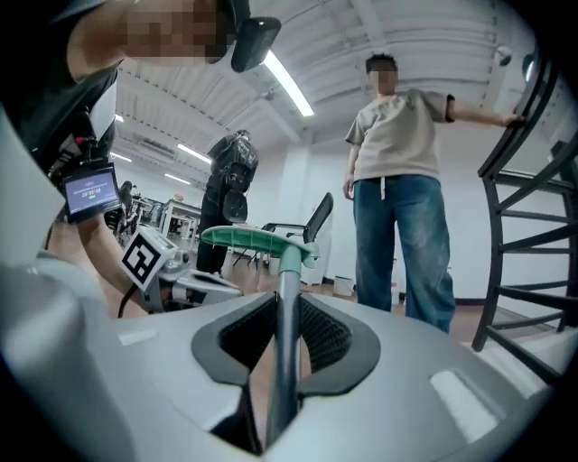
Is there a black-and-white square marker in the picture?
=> Yes, a black-and-white square marker is on a device at the left.
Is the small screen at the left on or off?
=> The small screen is on, showing light text.
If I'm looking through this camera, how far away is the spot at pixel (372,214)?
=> 52 centimetres.
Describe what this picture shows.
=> A gripper holds a grey-handled tool with a green head in a large white room, while one person leans in at the left, another stands at the right beside a black metal frame, and a dark robot-like figure is in the background.
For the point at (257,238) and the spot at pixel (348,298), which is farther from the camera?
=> The spot at pixel (348,298).
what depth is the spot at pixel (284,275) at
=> 12 centimetres.
